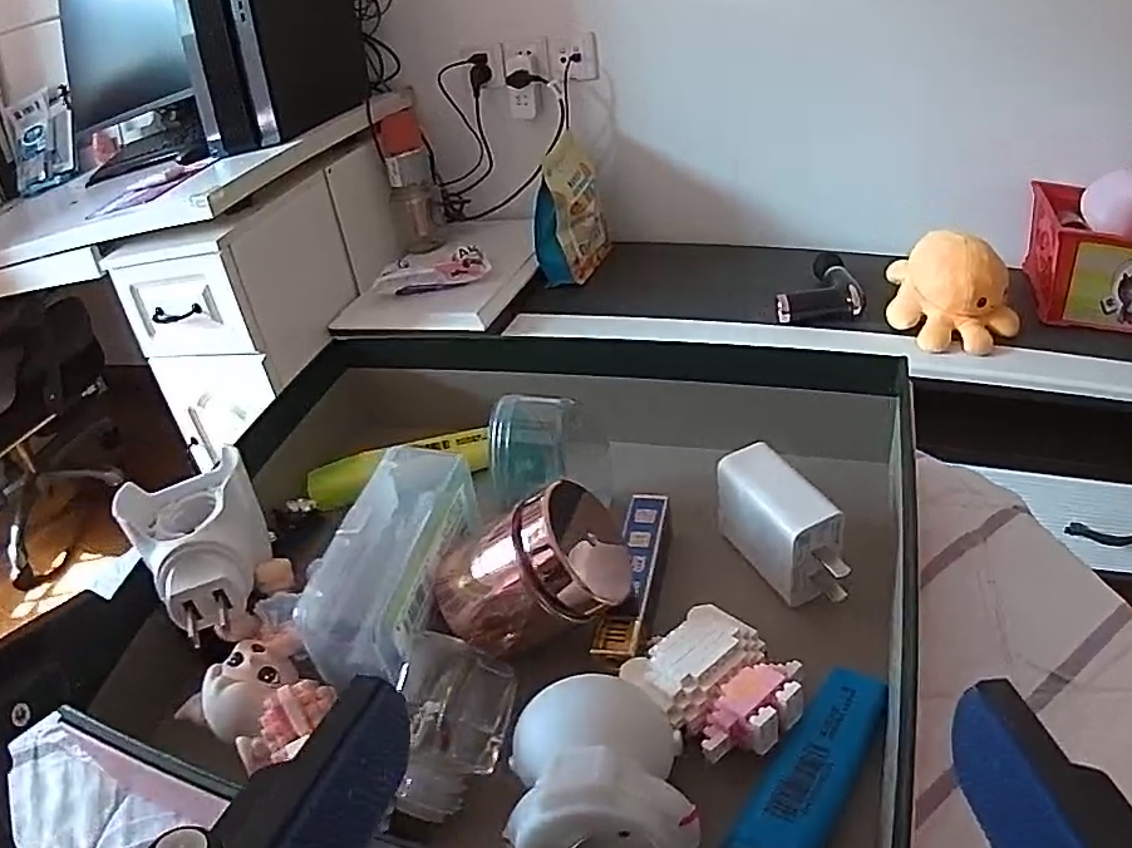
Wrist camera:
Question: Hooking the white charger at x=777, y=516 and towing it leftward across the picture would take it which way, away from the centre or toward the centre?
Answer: Toward the centre

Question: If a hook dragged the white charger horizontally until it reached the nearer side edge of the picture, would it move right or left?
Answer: Right

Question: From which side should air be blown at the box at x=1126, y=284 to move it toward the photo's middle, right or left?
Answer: Right

